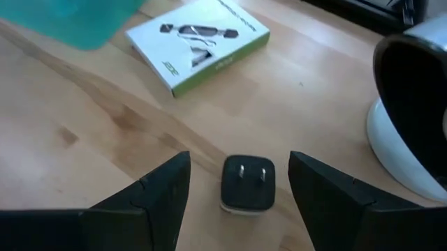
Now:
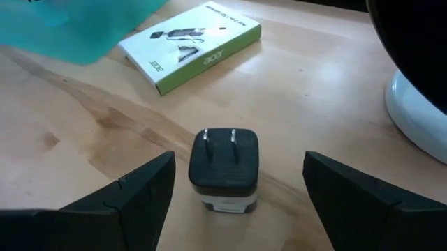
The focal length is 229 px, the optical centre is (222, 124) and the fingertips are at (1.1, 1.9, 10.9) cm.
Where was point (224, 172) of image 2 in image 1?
[248, 196]
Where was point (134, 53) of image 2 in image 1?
[145, 48]
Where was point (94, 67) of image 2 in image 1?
[98, 53]
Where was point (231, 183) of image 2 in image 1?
[253, 205]
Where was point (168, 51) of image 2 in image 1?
[181, 52]
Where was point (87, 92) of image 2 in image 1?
[96, 85]
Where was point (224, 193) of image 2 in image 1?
[246, 209]
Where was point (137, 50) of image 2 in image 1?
[147, 44]
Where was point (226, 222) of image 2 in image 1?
[237, 221]
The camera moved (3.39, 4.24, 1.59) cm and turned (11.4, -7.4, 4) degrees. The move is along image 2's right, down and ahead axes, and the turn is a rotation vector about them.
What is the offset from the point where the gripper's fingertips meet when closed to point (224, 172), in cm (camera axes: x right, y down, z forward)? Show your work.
In image 1: (248, 196)
Lens distortion: small
With the camera's turn undone = (248, 196) rotated by (-11.4, 7.4, -4) degrees = (290, 250)
Shift in y = 250 − 172 = 78 px
Pixels from centre = 250 − 124 = 126 px
Depth = (focal length × move down − pixels from centre × move ahead) ÷ shift = (229 × 4.24 − 126 × 1.59) ÷ 78 = (970.96 − 200.34) ÷ 78 = 770.62 ÷ 78 = 9.9 cm
Right of the camera = (x − centre x) × depth ÷ focal length = (224 − 222) × 9.9 ÷ 229 = 0.1 cm
Down from the camera = (y − centre y) × depth ÷ focal length = (172 − 124) × 9.9 ÷ 229 = 2.1 cm
Offset = (right, down, depth) − fingertips = (0.1, 2.1, 9.9) − (1.1, 1.9, 10.9) = (-1.0, 0.2, -1.0) cm
Is that point where the fingertips would close? yes
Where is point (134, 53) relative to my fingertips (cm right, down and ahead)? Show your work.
In image 1: (145, 48)
Lens distortion: small
With the camera's turn undone = (145, 48) rotated by (-11.4, 7.4, -4) degrees = (176, 102)
Shift in y = 102 − 53 = 49 px
Pixels from centre = 102 − 124 = -22 px
Depth = (focal length × move down − pixels from centre × move ahead) ÷ shift = (229 × 4.24 − (-22) × 1.59) ÷ 49 = (970.96 − (-34.98)) ÷ 49 = 1005.94 ÷ 49 = 20.5 cm
Right of the camera = (x − centre x) × depth ÷ focal length = (134 − 222) × 20.5 ÷ 229 = -7.9 cm
Down from the camera = (y − centre y) × depth ÷ focal length = (53 − 124) × 20.5 ÷ 229 = -6.4 cm
Offset = (right, down, depth) − fingertips = (-7.9, -6.4, 20.5) − (1.1, 1.9, 10.9) = (-9.0, -8.3, 9.6) cm
Is that point where the fingertips would close? no
